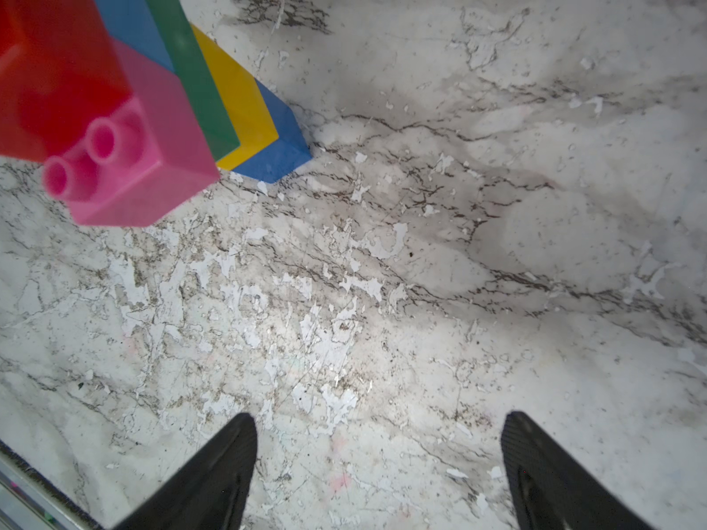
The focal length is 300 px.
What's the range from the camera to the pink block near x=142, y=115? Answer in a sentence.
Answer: The estimated depth of the pink block near x=142, y=115 from the camera is 7.0 cm.
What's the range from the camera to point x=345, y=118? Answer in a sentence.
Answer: The estimated depth of point x=345, y=118 from the camera is 17.6 cm.
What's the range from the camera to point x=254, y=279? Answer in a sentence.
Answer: The estimated depth of point x=254, y=279 from the camera is 19.8 cm.
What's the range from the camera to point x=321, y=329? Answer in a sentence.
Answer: The estimated depth of point x=321, y=329 from the camera is 18.8 cm.
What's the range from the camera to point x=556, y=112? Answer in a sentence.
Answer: The estimated depth of point x=556, y=112 from the camera is 14.8 cm.
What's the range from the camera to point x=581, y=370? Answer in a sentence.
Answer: The estimated depth of point x=581, y=370 from the camera is 15.2 cm.
